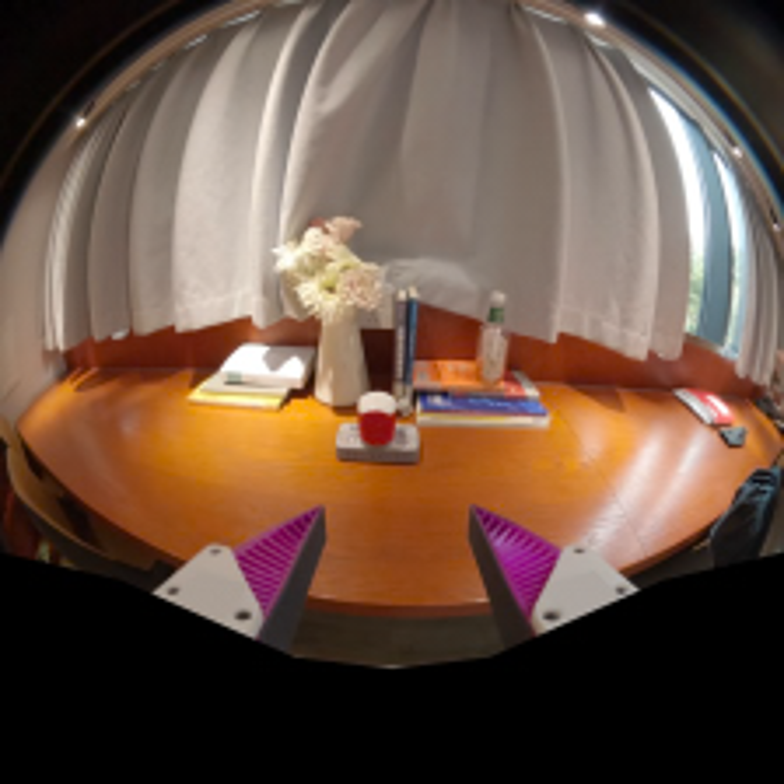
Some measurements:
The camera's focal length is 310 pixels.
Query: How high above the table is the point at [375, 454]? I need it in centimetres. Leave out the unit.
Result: 1.7
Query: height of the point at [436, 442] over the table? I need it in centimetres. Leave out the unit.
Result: 0.0
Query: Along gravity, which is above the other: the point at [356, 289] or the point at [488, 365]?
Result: point at [356, 289]
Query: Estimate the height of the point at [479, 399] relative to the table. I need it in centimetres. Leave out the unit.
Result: 2.5
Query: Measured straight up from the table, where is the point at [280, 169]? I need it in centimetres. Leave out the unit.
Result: 52.1
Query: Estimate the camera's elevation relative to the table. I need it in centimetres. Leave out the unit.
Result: 34.2
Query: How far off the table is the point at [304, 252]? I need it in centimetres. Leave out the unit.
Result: 32.9
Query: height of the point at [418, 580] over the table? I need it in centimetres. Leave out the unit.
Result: 0.0
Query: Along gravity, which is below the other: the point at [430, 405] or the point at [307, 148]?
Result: point at [430, 405]
